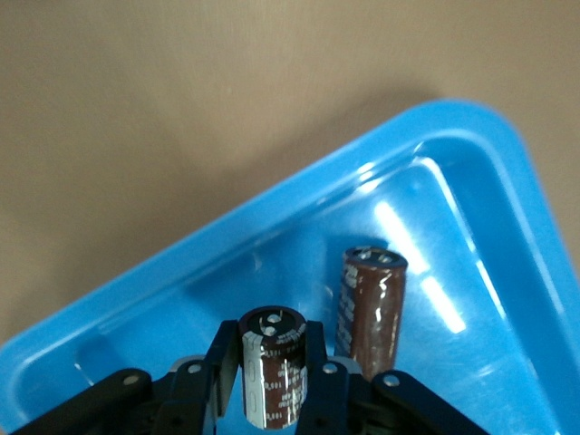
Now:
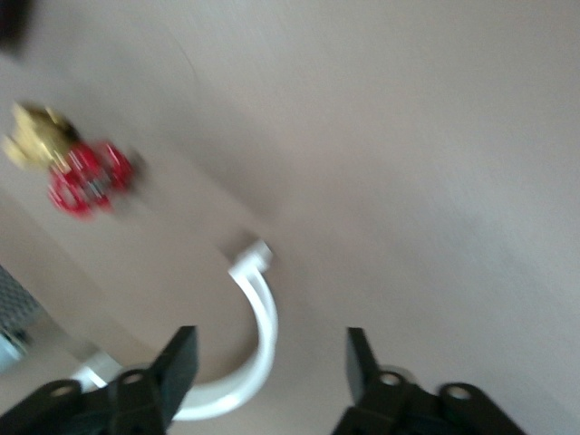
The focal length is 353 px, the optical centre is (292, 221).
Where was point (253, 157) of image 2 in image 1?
out of view
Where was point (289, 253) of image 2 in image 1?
out of view
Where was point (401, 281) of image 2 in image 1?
out of view
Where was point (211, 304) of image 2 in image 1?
out of view
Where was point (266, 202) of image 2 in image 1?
out of view
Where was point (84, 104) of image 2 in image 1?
out of view
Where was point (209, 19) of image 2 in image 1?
out of view
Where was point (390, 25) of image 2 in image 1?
out of view
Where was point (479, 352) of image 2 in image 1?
out of view
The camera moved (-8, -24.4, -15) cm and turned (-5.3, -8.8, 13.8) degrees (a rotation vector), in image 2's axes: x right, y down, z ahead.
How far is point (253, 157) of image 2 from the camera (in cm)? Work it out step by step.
Match in image 1: out of view, so can't triangulate
Estimated depth: about 23.7 cm
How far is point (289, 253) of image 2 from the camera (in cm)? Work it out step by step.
Match in image 1: out of view, so can't triangulate
Estimated depth: about 25.8 cm
